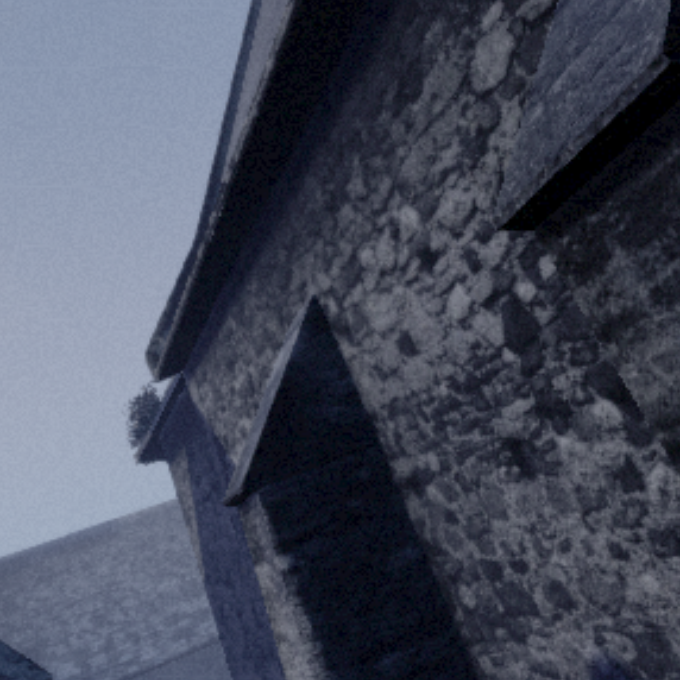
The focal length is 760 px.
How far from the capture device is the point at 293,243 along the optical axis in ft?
20.1

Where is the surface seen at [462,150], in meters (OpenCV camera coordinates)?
(0.62, -1.00, 3.97)

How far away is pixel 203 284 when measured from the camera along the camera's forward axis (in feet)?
24.9

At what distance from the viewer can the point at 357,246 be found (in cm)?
521

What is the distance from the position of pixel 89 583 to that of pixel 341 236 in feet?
113

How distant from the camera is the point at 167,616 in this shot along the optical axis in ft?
112

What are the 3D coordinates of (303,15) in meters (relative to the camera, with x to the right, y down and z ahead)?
(-0.20, -1.87, 4.13)

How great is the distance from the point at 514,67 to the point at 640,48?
6.43 feet

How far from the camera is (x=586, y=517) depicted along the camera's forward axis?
4087mm

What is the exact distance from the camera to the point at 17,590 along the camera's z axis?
116 feet

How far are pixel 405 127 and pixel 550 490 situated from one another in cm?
202

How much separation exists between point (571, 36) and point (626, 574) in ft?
8.67

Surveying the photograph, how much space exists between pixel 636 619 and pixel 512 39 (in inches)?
105

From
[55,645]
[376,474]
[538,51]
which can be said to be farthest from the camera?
[55,645]

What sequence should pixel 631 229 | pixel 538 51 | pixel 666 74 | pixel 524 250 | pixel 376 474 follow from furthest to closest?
pixel 376 474
pixel 524 250
pixel 538 51
pixel 631 229
pixel 666 74

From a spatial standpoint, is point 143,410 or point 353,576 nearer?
point 353,576

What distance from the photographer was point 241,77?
40.2 ft

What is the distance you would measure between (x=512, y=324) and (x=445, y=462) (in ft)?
4.22

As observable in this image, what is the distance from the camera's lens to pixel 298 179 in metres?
5.71

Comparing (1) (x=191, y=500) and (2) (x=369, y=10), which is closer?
(2) (x=369, y=10)

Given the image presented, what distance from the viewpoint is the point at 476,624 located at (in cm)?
532

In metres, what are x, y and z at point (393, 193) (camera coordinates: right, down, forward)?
(0.31, -0.91, 4.64)
